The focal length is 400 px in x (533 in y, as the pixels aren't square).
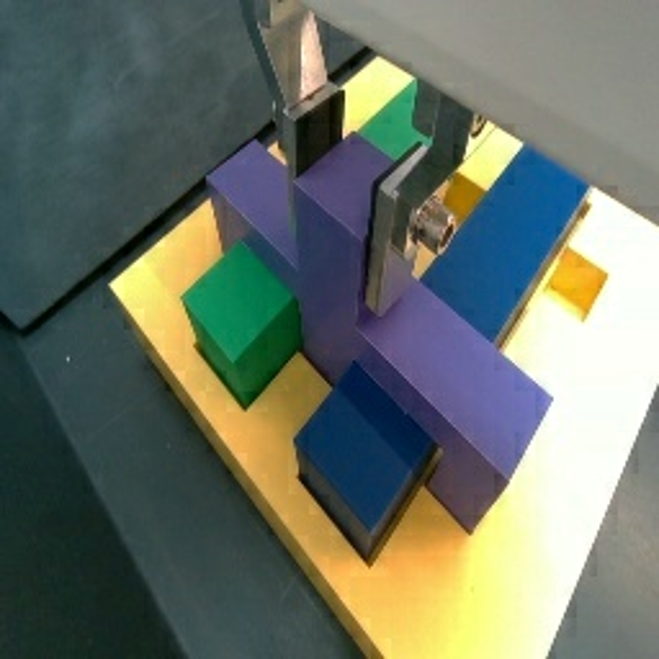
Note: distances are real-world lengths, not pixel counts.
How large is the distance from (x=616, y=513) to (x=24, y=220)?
0.374 meters

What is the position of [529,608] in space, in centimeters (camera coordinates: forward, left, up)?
(14.2, -7.4, -7.4)

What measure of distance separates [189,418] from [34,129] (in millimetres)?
179

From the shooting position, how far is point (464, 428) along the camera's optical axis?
0.123 meters

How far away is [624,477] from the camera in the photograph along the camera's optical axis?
0.215 meters

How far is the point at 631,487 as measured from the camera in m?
0.212

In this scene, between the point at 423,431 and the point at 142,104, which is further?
the point at 142,104

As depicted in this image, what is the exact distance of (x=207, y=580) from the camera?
0.651 feet

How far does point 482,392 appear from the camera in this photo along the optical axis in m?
0.128

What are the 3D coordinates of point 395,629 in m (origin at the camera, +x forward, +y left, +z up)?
(0.141, -0.026, -0.078)

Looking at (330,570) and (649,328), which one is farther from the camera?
(649,328)

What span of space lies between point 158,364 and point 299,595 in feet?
0.395

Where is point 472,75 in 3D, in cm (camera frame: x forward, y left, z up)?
(6.2, -2.3, 3.0)

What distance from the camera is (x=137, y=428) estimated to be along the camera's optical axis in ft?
0.776

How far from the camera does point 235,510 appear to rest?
21.3 cm

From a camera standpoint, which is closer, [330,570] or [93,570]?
[330,570]

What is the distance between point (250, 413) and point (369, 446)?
0.063 metres

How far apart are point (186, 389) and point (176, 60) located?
21.8 centimetres

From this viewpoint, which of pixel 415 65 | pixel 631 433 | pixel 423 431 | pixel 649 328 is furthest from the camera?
pixel 649 328

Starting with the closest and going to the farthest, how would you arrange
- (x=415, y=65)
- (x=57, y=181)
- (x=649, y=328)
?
(x=415, y=65) → (x=649, y=328) → (x=57, y=181)

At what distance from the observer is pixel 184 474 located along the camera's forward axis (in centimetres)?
22.3

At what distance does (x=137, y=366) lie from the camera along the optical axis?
256 millimetres

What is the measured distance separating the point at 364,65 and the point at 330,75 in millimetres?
40
